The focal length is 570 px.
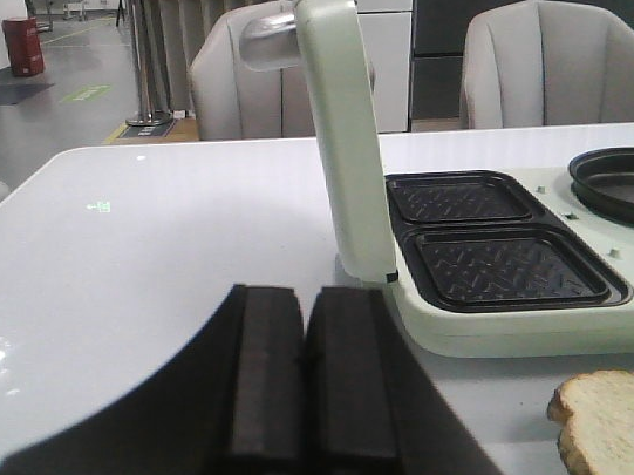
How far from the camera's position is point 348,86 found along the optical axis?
11.76 inches

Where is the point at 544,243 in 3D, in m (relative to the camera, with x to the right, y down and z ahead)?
(0.178, 0.004, 0.457)

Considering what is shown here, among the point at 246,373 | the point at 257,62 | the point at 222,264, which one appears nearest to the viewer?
the point at 246,373

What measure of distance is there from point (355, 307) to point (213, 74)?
1490 mm

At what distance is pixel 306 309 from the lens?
1.552ft

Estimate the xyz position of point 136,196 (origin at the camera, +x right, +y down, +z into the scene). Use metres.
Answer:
(-0.224, -0.051, 0.711)

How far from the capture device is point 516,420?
36.3 cm

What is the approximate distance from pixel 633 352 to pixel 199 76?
129.7 cm

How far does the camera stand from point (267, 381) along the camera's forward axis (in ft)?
0.289

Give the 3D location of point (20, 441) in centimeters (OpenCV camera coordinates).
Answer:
(-17.8, 12.2, 35.4)

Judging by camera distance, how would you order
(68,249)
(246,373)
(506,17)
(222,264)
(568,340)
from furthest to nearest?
(506,17) → (68,249) → (222,264) → (568,340) → (246,373)

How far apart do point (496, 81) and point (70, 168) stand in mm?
960

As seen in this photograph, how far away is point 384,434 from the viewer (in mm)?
76

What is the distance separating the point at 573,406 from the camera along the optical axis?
0.324 metres

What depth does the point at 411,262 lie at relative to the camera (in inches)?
16.88

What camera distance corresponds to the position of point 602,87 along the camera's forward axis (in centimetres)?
134.7

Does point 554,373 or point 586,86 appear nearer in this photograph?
point 554,373

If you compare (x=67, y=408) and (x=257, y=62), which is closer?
(x=257, y=62)

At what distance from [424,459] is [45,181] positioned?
79.7cm

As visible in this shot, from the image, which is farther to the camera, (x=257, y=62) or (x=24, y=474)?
(x=257, y=62)

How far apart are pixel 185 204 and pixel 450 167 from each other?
13.93 inches

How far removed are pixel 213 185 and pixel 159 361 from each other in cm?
35.4

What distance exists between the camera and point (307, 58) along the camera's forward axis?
0.988 ft
